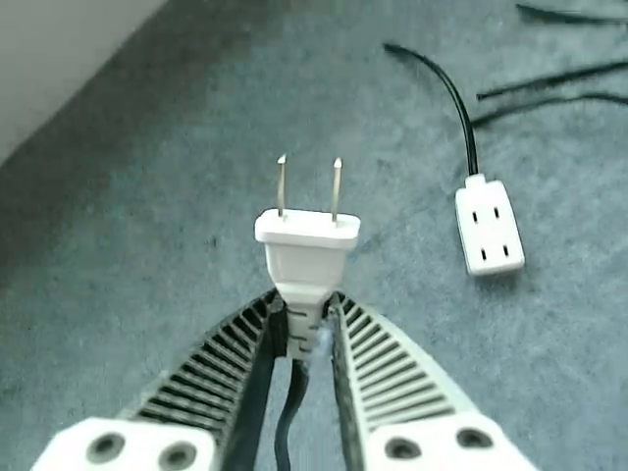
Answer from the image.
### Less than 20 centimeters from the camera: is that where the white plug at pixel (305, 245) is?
Yes.

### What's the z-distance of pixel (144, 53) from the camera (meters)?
0.406

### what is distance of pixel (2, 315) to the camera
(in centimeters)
40.0

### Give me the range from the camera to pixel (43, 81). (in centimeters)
41.1

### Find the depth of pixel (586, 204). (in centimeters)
25.8

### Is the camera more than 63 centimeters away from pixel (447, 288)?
No.

